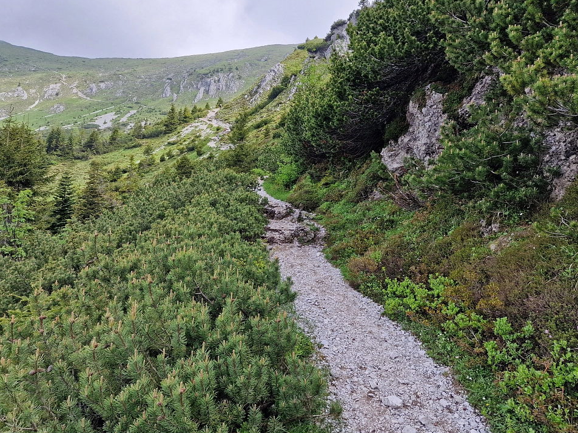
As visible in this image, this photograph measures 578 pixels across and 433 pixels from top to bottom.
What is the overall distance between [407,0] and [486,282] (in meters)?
12.7

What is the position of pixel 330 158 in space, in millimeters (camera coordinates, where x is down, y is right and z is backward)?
(-4186, 2996, -20995)

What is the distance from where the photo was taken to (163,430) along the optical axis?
304 cm

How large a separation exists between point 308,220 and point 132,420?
1481cm

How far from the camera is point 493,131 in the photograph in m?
8.20

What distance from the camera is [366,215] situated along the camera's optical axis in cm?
1423

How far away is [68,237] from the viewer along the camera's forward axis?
11.5 metres

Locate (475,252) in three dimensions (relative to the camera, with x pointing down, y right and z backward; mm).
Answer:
(1007, 5277, -8201)

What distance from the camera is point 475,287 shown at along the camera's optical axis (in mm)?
7238

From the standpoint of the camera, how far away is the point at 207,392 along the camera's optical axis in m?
3.27

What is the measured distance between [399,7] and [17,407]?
58.3 feet

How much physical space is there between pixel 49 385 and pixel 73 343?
555 millimetres

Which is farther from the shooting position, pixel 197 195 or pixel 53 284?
pixel 197 195

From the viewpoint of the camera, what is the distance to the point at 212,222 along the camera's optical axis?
10241 mm

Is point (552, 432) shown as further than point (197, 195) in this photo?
No

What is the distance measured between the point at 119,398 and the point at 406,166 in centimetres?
1101

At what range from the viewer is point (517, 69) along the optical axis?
20.8 feet

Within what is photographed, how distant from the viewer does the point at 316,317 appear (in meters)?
8.53

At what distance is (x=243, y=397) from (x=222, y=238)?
5.60m

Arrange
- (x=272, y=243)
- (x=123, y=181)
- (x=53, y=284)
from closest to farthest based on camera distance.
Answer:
(x=53, y=284), (x=272, y=243), (x=123, y=181)

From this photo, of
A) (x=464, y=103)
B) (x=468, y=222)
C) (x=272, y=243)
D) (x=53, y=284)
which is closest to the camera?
(x=53, y=284)

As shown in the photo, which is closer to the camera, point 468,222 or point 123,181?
point 468,222

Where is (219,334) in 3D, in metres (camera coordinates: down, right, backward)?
(1.66, -0.97, -4.09)
